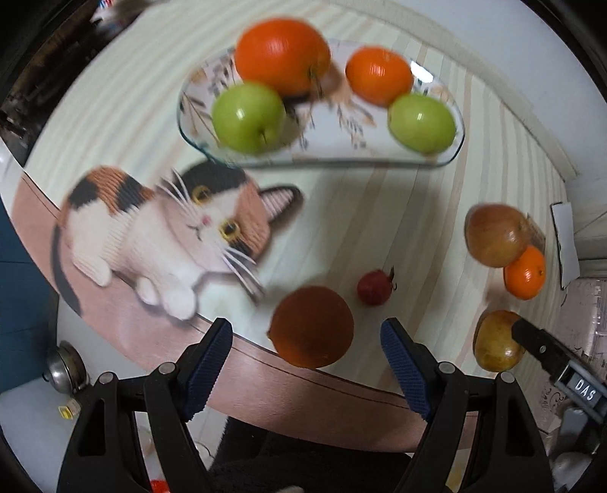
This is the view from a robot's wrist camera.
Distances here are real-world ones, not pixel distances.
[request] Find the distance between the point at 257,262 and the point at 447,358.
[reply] 20 centimetres
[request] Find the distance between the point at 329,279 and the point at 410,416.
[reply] 17 centimetres
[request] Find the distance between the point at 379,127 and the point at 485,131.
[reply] 19 centimetres
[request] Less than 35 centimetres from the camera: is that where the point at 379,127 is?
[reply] Yes
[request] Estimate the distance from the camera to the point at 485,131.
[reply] 21 centimetres
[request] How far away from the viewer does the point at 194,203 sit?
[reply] 17 centimetres
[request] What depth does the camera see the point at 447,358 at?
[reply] 19 centimetres
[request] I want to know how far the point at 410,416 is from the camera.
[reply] 18 centimetres
